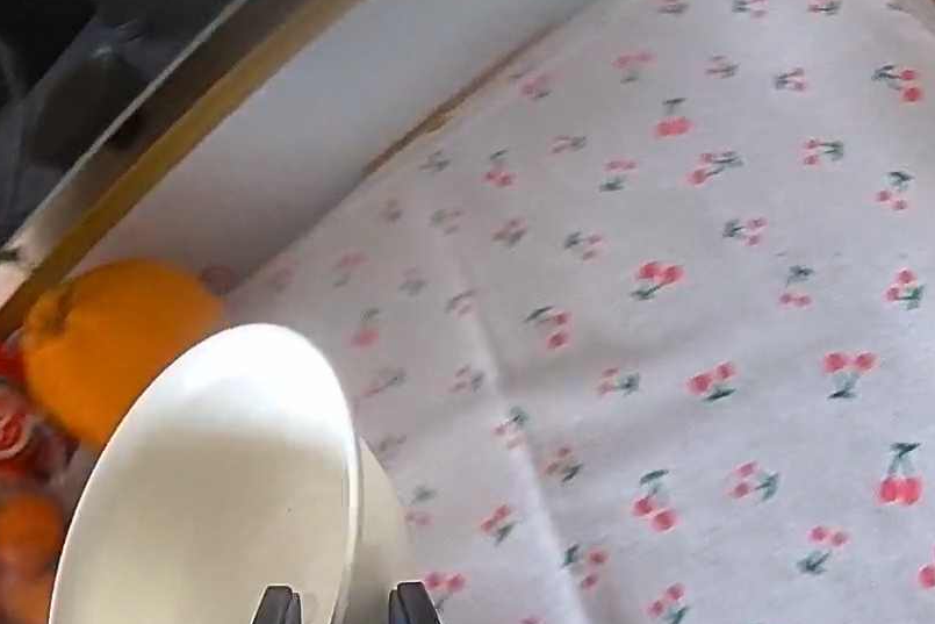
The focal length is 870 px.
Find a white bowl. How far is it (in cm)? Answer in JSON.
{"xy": [235, 485], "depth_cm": 19.5}
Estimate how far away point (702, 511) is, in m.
0.24
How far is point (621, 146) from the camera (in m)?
0.31
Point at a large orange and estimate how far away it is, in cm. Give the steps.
Position in the image: (106, 332)
Edges: (40, 403), (172, 268)
Size in the image = √((172 − 40)² + (403 − 268)²) = 189 px
Actual size ≈ 8.4 cm
Depth = focal length × actual size / size in the image = 870 × 8.4 / 189 = 38.7 cm
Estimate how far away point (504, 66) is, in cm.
37.5
